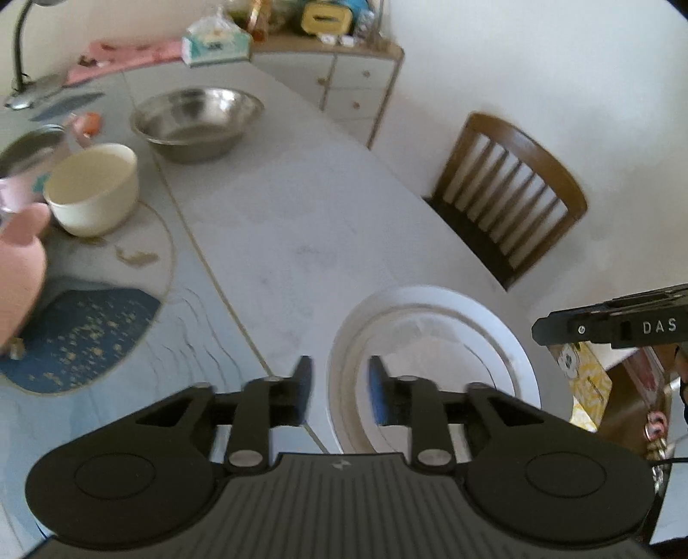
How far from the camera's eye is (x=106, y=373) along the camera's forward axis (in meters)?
0.202

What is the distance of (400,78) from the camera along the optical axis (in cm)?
102.8

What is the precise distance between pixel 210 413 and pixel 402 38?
1.313 meters

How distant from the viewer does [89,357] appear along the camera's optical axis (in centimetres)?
20.3

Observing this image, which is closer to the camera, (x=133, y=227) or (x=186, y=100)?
(x=133, y=227)

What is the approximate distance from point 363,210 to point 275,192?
11.0 cm

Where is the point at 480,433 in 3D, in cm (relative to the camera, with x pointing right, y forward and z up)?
(3.6, 7.1, -3.8)

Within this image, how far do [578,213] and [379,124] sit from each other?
2.821ft

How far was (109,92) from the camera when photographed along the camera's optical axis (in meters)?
0.463

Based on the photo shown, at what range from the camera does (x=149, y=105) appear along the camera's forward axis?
0.349 metres

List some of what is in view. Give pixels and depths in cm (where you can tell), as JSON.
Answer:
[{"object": "cream bowl", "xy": [92, 189], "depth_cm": 27.9}, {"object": "large white plate", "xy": [434, 301], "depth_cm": 29.3}, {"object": "wide steel bowl", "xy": [198, 115], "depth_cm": 40.6}, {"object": "pink dish", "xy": [21, 257]}, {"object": "tissue box", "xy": [214, 43], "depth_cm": 56.8}, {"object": "blue speckled mat", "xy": [77, 336], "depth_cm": 20.9}]

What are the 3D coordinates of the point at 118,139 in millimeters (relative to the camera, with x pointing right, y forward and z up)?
(-342, 372, 227)

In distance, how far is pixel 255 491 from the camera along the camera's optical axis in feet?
0.160

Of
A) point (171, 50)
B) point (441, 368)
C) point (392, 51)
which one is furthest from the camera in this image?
point (392, 51)

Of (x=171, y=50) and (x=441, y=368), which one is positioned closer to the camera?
(x=441, y=368)

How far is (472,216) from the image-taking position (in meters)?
1.009

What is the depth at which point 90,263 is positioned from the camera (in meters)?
0.251

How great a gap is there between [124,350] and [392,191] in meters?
0.376
